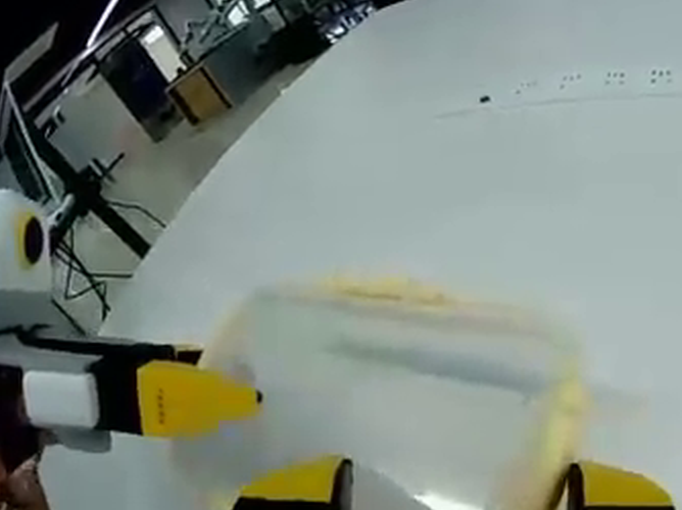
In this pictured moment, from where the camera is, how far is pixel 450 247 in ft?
0.90

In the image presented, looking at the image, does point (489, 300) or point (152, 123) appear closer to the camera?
point (489, 300)

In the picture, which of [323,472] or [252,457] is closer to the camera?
[323,472]

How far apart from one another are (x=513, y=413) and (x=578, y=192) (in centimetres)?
16.5

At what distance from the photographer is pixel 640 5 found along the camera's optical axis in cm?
36.8

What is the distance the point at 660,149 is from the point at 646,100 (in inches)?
2.71

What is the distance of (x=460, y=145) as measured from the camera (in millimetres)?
348

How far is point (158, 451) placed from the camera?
1.037 ft

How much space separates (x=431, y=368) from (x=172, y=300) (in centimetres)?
38.5

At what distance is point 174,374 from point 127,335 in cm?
40.8

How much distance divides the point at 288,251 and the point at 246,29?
5.37 m

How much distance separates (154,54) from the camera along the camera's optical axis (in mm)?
5579

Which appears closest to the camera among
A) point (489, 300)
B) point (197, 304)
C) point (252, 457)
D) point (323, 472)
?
point (323, 472)

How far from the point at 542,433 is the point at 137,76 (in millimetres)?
6855

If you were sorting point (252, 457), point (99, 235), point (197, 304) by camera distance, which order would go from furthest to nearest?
point (99, 235), point (197, 304), point (252, 457)

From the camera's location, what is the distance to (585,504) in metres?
0.07

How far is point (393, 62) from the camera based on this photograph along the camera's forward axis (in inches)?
23.91

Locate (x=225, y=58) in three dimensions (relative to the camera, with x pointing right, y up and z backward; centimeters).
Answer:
(-150.5, 231.4, -469.8)

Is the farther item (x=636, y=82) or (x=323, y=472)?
(x=636, y=82)

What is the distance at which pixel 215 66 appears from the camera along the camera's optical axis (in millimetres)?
4622

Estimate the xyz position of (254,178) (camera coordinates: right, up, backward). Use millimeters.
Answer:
(-120, 101, -569)

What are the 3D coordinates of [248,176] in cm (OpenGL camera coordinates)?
(-13.3, 10.7, -58.7)

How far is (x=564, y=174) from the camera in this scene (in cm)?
25.8
